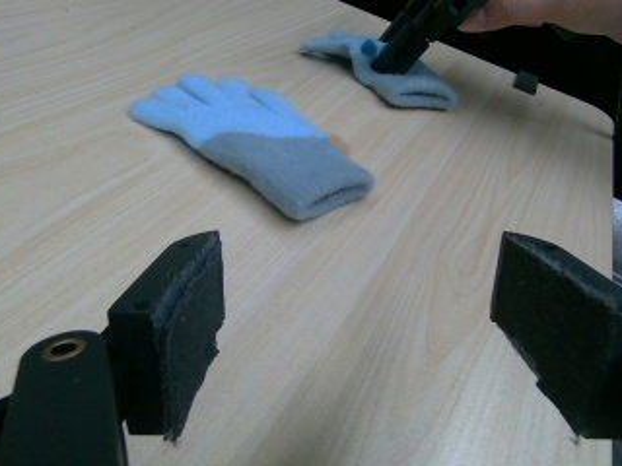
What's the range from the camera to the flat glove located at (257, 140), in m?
about 0.213 m
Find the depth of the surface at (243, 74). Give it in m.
about 0.291 m
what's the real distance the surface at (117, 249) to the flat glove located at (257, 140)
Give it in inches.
about 3.3 in
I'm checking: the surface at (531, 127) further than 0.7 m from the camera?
no
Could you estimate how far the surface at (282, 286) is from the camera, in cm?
about 17.1 cm
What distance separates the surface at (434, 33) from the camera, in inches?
about 11.0 in
